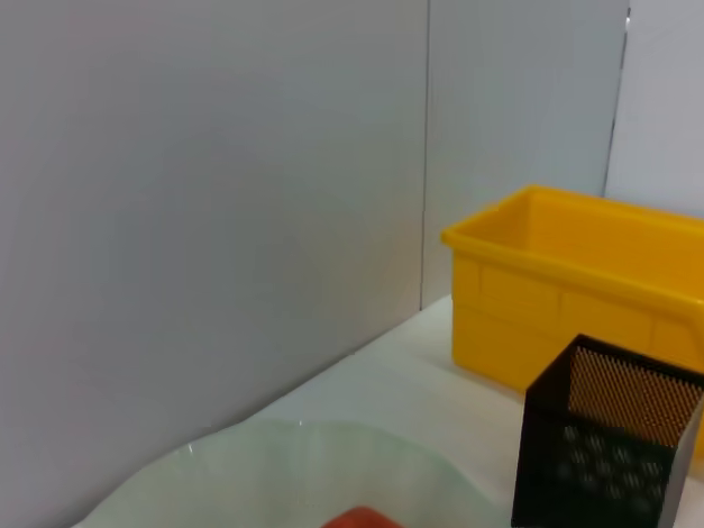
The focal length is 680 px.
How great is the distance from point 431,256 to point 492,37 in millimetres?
202

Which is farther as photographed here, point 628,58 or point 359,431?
point 628,58

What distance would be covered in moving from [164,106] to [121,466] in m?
0.225

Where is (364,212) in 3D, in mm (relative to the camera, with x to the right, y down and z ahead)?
(10, -41, 544)

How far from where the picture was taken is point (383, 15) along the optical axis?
49.9cm

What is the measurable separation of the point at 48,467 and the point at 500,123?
488 millimetres

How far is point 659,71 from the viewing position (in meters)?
0.823

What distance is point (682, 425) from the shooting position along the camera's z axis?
0.370m

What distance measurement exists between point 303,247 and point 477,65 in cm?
24.4

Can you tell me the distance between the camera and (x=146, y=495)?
36.9cm

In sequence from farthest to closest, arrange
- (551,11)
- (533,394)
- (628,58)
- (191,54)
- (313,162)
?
(628,58), (551,11), (313,162), (191,54), (533,394)

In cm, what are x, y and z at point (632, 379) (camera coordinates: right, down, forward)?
(15.5, 6.4, 38.2)

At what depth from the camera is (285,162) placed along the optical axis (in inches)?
18.33

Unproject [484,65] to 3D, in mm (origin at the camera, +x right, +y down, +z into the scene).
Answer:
(118, -177, 617)

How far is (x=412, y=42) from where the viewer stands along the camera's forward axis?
532 mm

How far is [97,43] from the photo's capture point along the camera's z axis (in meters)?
0.348

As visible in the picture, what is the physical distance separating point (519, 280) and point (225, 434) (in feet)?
0.740

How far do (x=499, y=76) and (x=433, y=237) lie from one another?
16.2cm

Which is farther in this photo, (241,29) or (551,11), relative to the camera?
(551,11)

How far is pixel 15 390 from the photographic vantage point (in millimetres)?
366

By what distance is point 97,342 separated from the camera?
0.395 metres

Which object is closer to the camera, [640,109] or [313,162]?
[313,162]

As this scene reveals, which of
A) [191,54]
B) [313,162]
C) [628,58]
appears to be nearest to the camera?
[191,54]
